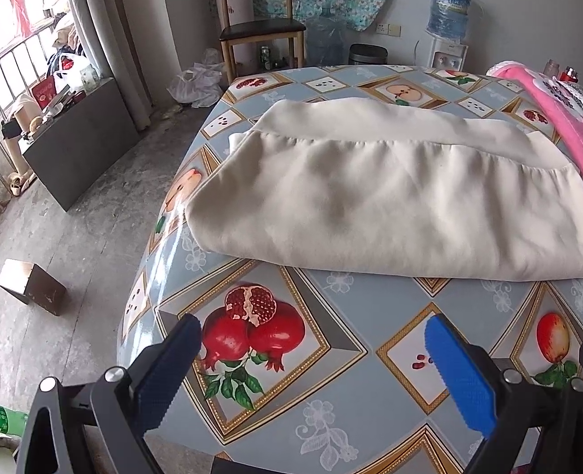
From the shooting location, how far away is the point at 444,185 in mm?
240

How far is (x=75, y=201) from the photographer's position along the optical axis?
41.06 inches

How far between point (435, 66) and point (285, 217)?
1.805 m

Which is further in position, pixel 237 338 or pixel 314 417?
pixel 237 338

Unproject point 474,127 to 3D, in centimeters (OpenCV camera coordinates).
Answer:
(24.6, -15.2, 29.3)

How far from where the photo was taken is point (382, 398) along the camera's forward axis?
0.549 ft

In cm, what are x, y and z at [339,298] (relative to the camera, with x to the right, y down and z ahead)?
(3.9, 5.1, 22.0)

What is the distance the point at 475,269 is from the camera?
195mm

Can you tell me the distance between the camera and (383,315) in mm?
207

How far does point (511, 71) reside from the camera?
1.643 feet

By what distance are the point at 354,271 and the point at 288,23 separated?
4.530 feet

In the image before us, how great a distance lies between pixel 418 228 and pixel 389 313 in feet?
0.256

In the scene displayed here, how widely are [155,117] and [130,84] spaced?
0.997 feet

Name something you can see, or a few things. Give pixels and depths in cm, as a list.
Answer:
- folded cream garment [382, 204]: 24.8 cm
- fruit-print tablecloth [346, 393]: 17.4 cm

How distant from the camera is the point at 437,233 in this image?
0.709 feet

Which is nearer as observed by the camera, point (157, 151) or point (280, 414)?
point (280, 414)

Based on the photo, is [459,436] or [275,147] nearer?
[459,436]

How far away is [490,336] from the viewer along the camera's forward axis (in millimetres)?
181
